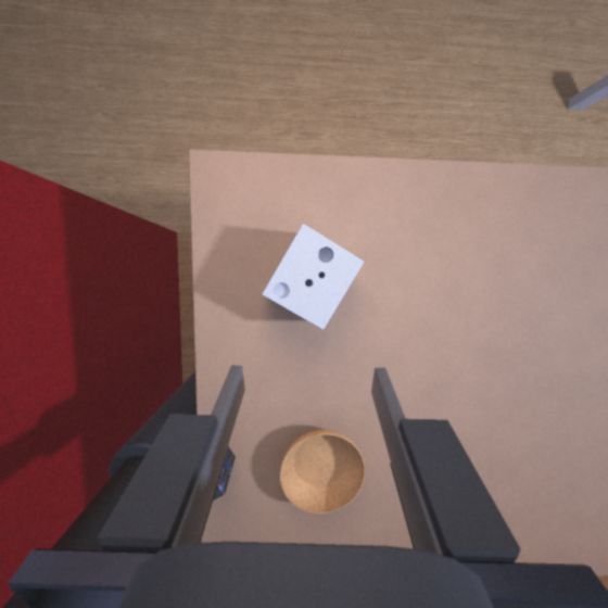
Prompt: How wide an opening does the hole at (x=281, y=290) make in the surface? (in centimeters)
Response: 2.1

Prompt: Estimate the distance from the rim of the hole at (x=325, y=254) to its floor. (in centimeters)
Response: 1.2

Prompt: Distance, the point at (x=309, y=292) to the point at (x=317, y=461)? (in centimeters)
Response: 29.0

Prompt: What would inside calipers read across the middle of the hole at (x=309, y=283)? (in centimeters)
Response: 1.1

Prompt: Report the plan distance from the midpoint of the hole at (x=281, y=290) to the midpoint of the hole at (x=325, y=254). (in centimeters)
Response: 7.1

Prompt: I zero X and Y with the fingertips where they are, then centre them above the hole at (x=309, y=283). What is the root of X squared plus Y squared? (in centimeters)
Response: 4.1

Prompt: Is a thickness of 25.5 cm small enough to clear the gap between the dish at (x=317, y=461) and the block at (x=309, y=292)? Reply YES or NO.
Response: NO

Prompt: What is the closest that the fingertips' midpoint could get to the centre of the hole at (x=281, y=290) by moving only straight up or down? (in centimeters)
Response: 3.1

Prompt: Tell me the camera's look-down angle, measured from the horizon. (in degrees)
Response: 83

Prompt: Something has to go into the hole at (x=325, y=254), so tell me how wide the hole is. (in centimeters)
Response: 2.0

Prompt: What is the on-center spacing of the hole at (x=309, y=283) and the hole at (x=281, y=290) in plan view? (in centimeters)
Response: 3.6

